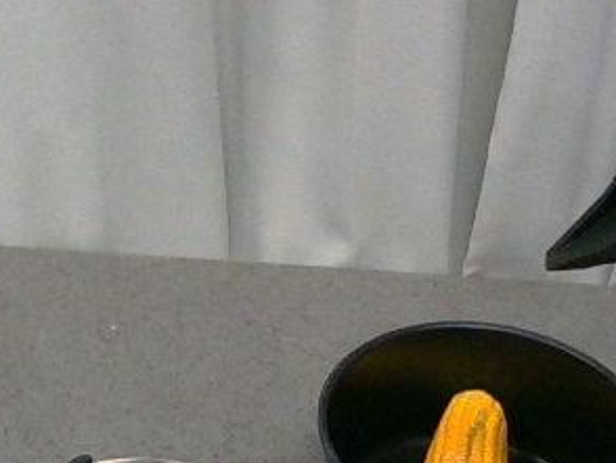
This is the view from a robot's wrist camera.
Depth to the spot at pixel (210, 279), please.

69.0 centimeters.

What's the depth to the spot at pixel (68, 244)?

72.9 centimeters.

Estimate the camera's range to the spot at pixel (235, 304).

65.9 centimeters.

